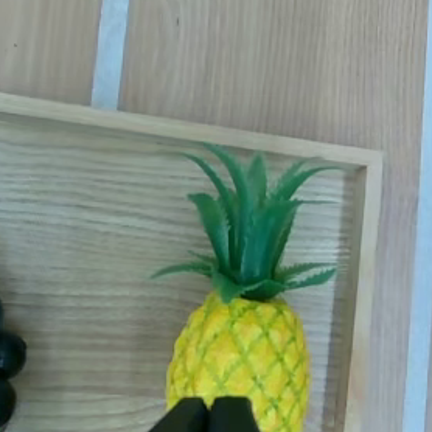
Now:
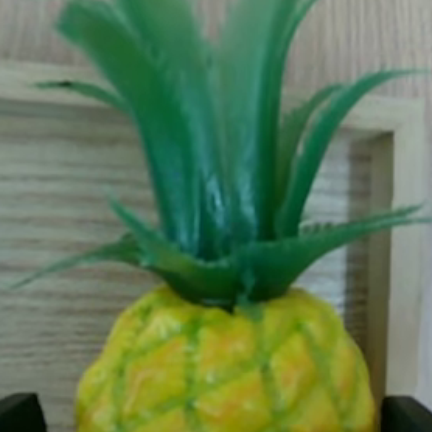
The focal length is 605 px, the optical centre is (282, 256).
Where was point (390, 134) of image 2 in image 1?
[365, 167]
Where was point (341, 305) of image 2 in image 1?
[336, 254]
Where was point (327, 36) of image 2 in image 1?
[336, 114]
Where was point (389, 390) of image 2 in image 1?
[358, 295]
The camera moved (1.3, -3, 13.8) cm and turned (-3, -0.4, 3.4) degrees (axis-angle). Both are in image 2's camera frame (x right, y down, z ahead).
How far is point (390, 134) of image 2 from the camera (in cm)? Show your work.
In image 1: (365, 167)
Lens distortion: small
Corrected for the turn = (365, 167) rotated by (3, 0.4, -3.4) degrees = (364, 129)
Shift in x = 364 − 390 = -26 px
Pixels from centre = 364 − 282 = 82 px
Depth = (focal length × move right − pixels from centre × move ahead) ÷ shift = (605 × 1.3 − 82 × 13.8) ÷ (-26) = (786.5 − 1131.6) ÷ (-26) = -345.1 ÷ (-26) = 13.3 cm
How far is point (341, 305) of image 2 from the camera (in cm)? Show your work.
In image 1: (336, 254)
Lens distortion: small
Corrected for the turn = (336, 254) rotated by (3, 0.4, -3.4) degrees = (339, 219)
Shift in y = 219 − 305 = -86 px
Pixels from centre = 219 − 256 = -37 px
Depth = (focal length × move down − pixels from centre × move ahead) ÷ shift = (605 × (-3) − (-37) × 13.8) ÷ (-86) = (-1815 − (-510.6)) ÷ (-86) = -1304.4 ÷ (-86) = 15.2 cm
